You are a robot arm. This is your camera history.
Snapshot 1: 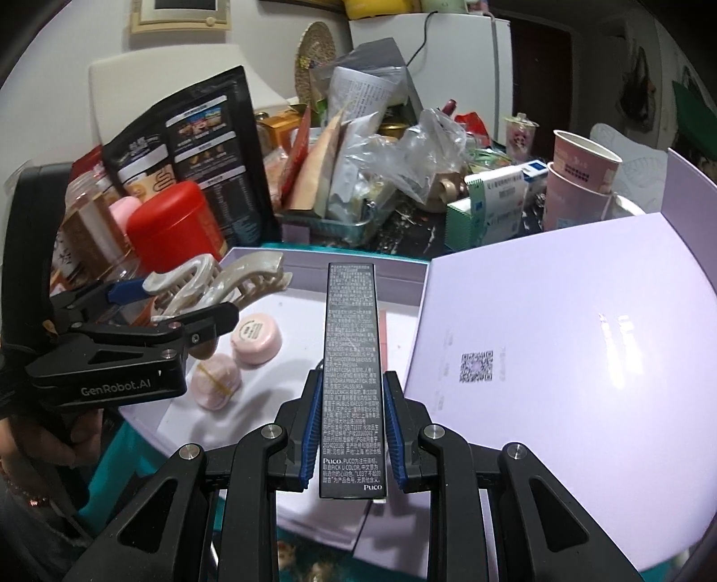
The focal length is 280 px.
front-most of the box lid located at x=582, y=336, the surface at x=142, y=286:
The box lid located at x=582, y=336.
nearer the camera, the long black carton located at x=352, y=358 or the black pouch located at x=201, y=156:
The long black carton.
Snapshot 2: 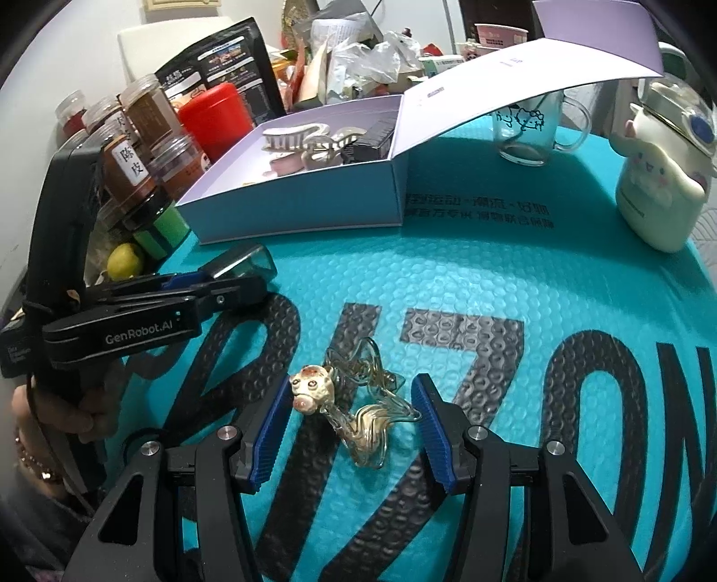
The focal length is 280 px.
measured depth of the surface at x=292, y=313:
182 millimetres.
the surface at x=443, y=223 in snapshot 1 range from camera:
392 millimetres.
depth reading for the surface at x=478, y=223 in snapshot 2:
190 millimetres.
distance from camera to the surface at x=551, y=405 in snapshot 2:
107 millimetres.
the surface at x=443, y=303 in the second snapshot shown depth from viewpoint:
158 millimetres.
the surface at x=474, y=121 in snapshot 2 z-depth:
324 millimetres.
